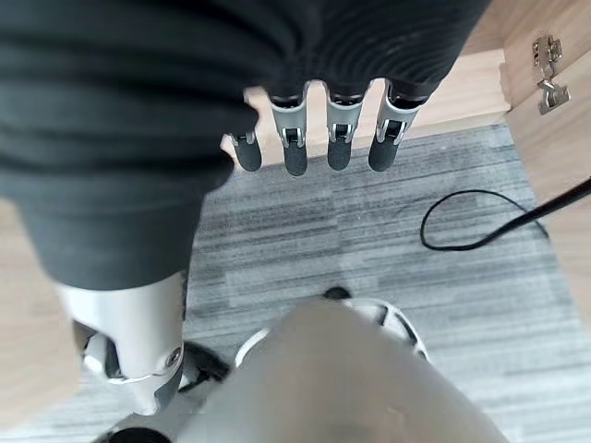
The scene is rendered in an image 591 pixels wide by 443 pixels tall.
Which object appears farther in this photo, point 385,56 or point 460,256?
point 460,256

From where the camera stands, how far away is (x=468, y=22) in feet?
0.21

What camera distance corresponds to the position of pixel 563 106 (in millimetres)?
428

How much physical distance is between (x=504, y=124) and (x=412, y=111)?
1.931 feet

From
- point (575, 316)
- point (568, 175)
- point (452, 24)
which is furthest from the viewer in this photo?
point (575, 316)

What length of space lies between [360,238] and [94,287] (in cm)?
59.4

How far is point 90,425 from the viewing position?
0.69 m

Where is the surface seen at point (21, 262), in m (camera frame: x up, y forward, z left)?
(-0.043, 0.457, 0.406)

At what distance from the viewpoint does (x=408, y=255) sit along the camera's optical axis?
23.85 inches

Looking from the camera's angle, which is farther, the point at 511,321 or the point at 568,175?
the point at 511,321

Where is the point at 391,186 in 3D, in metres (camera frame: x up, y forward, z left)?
(0.101, 0.614, -0.233)

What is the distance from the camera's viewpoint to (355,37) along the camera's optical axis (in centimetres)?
6.4

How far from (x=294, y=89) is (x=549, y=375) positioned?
75.3 centimetres

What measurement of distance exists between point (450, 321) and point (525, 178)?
32.0cm

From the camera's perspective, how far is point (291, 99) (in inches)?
5.38

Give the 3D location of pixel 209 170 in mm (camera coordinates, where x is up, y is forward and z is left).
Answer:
(14, 62, 15)

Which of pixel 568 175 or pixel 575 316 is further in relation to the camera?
pixel 575 316

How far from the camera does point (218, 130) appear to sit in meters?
0.06

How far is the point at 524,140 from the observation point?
1.716 feet

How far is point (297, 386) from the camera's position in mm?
146

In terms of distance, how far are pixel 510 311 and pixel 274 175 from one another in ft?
1.80

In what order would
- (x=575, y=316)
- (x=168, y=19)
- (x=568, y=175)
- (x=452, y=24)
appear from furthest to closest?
1. (x=575, y=316)
2. (x=568, y=175)
3. (x=452, y=24)
4. (x=168, y=19)

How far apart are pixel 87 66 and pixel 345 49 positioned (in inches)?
2.09
